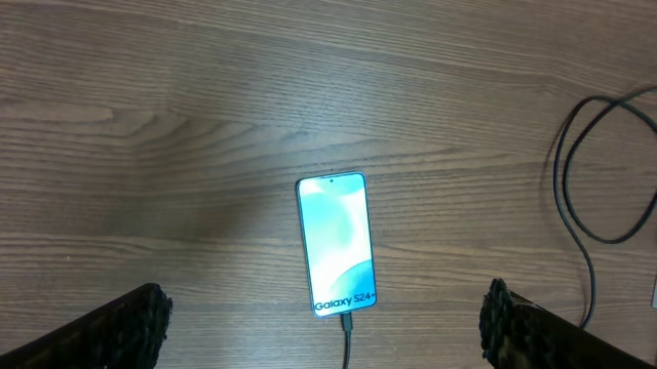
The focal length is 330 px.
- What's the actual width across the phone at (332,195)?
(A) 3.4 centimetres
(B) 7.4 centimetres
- B
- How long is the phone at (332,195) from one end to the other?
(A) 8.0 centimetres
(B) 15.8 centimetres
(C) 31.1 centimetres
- B
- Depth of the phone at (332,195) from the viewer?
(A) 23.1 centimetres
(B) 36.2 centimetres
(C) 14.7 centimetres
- B
